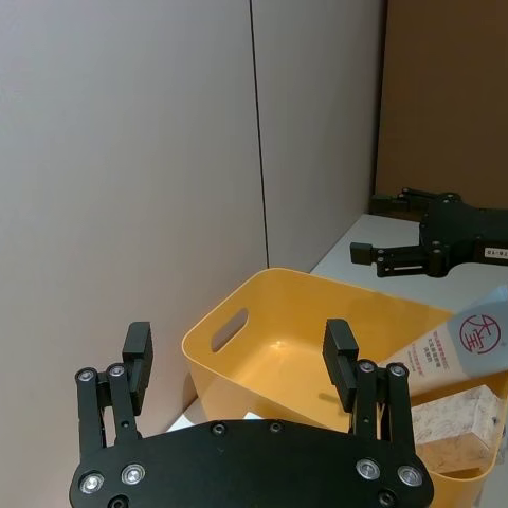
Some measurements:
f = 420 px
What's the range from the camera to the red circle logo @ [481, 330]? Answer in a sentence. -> In camera coordinates, the red circle logo @ [481, 330] has a depth of 39.2 centimetres.
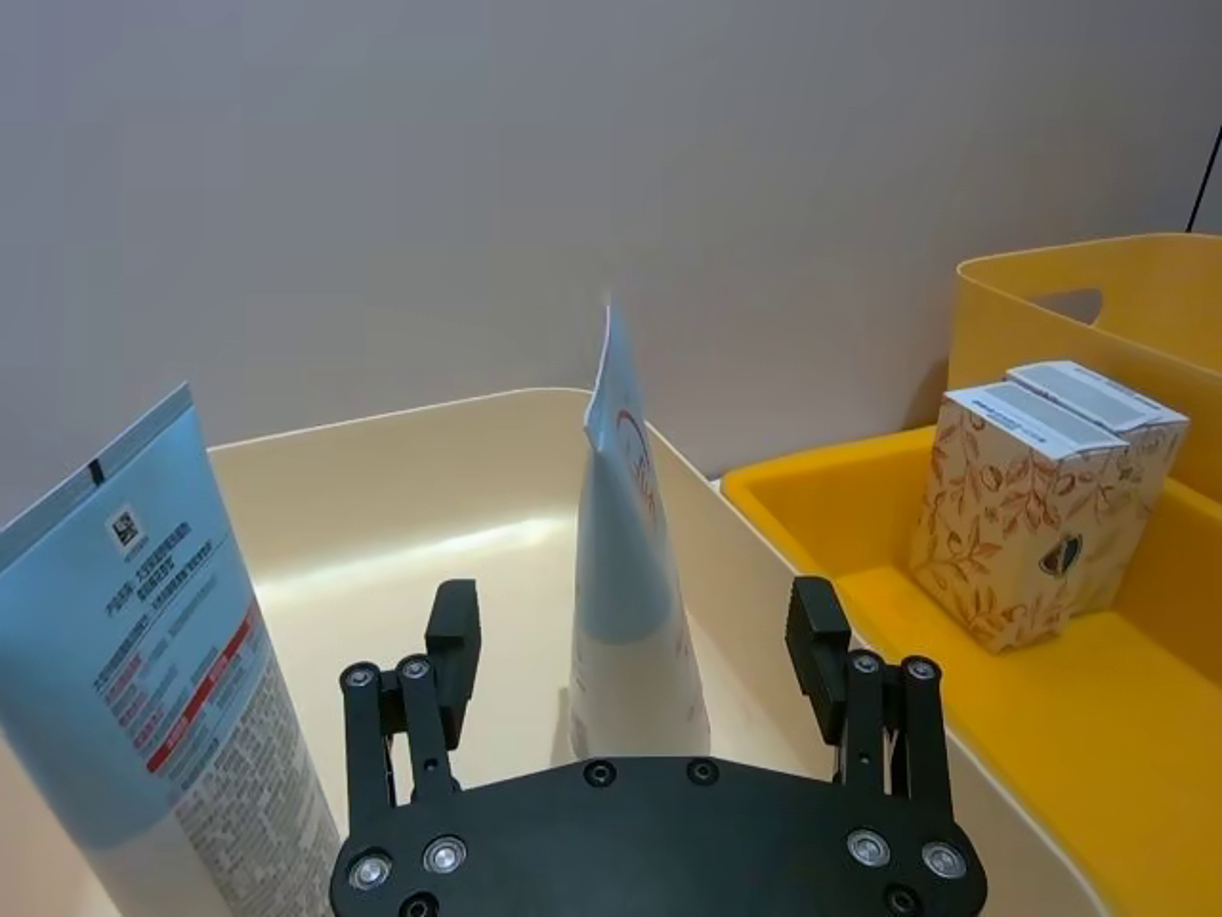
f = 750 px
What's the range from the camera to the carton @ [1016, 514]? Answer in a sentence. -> In camera coordinates, the carton @ [1016, 514] has a depth of 29.2 centimetres.
